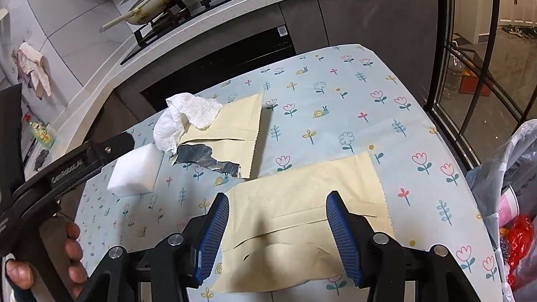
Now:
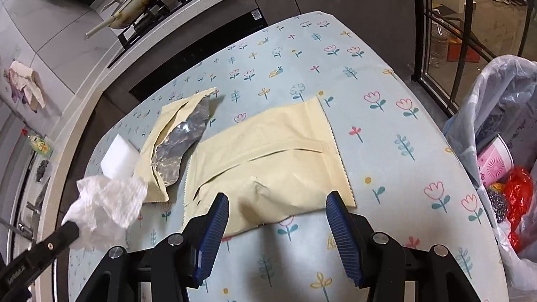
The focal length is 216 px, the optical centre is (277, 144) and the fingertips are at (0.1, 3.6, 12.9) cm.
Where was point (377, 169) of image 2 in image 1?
[420, 233]
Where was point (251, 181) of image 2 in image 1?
[314, 247]
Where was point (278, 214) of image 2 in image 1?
[330, 273]
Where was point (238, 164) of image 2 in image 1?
[296, 225]
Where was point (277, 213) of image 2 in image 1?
[330, 272]
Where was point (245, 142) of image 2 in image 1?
[301, 198]
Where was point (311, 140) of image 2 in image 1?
[367, 203]
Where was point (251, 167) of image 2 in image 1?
[311, 230]
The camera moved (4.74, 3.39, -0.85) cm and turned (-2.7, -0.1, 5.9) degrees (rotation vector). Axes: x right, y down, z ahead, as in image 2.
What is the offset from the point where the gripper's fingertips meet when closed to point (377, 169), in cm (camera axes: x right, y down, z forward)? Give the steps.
Same point in image 1: (420, 233)
Lens distortion: too large to triangulate
Depth ≈ 14.3 cm
Right of the camera ≈ 7.2 cm
Down from the camera ≈ 1.8 cm
Offset = (right, down, depth) - fingertips = (7.2, 1.8, 14.3) - (0.1, 3.6, 12.9) = (7.1, -1.8, 1.4) cm
Between the fingers? no
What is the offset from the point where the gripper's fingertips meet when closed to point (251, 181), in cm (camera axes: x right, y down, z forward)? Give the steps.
Same point in image 1: (314, 247)
Lens distortion: small
Corrected for the turn = (314, 247) rotated by (2.7, 0.1, -5.9) degrees = (323, 231)
Parallax in x = 323 - 251 = 72 px
Pixels from centre = 323 - 277 = 46 px
Depth = (focal length × move right - pixels from centre × move ahead) / parallax = (216 × 4.74 - 46 × (-0.85)) / 72 = (1023.84 - (-39.1)) / 72 = 1062.94 / 72 = 14.8 cm
Right of the camera = (x - centre x) × depth / focal length = (251 - 277) × 14.8 / 216 = -1.8 cm
Down from the camera = (y - centre y) × depth / focal length = (181 - 144) × 14.8 / 216 = 2.5 cm
Offset = (right, down, depth) - fingertips = (-1.8, 2.5, 14.8) - (0.1, 3.6, 12.9) = (-1.9, -1.1, 1.9) cm
Between the fingers? no
